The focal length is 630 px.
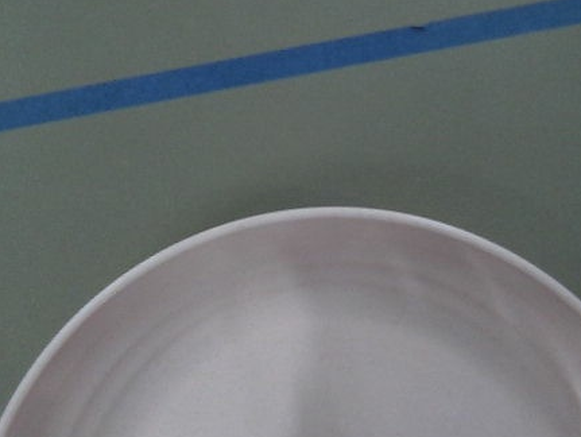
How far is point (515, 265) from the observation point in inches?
6.97

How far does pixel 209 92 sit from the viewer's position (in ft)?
0.700

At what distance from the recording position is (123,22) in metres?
0.218

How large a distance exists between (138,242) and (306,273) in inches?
2.29

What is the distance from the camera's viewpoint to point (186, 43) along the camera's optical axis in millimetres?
216

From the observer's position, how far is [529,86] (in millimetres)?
209

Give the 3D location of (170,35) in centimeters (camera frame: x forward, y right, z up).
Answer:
(21.6, -4.0, 6.1)

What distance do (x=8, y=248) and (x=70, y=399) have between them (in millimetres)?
58

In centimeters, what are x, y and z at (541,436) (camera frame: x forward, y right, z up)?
(18.1, 7.5, -6.5)

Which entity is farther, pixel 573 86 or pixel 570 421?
pixel 573 86

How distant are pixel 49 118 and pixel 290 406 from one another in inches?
4.87

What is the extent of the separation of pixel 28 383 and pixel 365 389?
0.097m

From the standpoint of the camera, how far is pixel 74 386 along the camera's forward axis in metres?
0.181

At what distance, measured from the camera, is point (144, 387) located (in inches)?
7.51

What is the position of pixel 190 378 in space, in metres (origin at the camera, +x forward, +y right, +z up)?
(0.193, -0.031, -0.050)

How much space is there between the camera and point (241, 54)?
0.704ft

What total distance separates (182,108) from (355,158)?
60mm

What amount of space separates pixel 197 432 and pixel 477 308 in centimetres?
9.4

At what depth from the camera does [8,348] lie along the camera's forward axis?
0.673ft

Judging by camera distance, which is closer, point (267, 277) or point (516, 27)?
point (267, 277)

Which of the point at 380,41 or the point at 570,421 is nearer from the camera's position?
the point at 570,421
